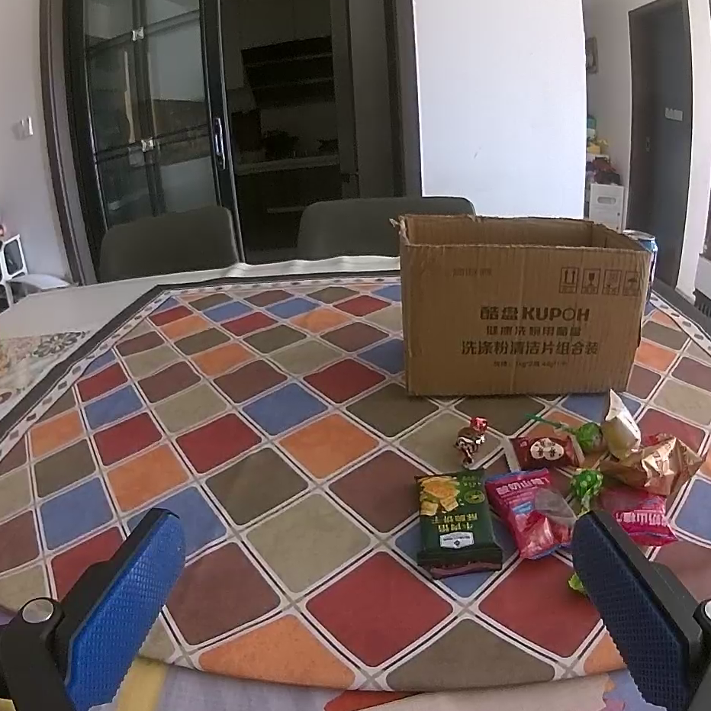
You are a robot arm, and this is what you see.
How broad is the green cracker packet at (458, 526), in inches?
Approx. 1.8 inches.
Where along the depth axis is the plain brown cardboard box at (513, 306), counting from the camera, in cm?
Approx. 39.7 centimeters.
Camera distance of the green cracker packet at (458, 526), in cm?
Approx. 28.6 centimeters.
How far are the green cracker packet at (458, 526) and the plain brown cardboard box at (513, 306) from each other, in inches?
Approx. 8.1 inches.
